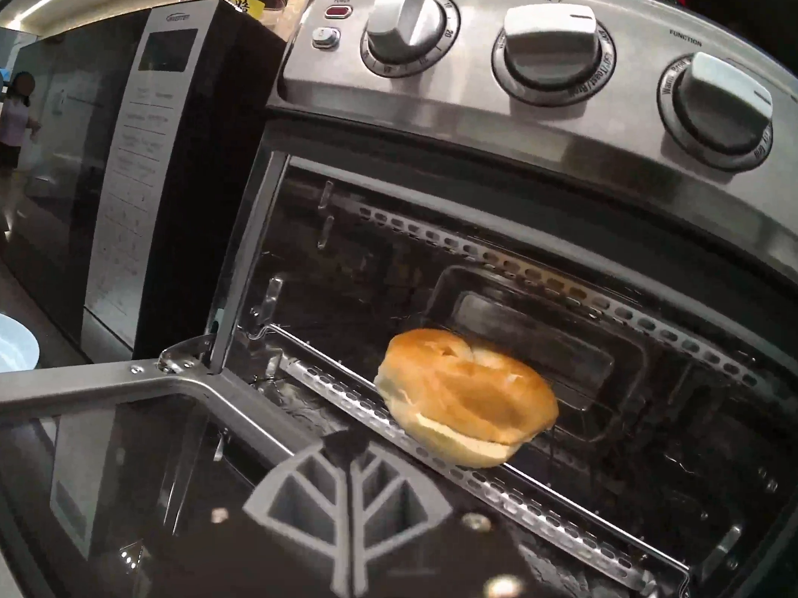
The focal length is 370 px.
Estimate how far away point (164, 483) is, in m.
0.16
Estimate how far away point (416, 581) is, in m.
0.06
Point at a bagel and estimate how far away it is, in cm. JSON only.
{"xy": [472, 403], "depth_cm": 15.7}
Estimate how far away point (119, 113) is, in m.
0.24
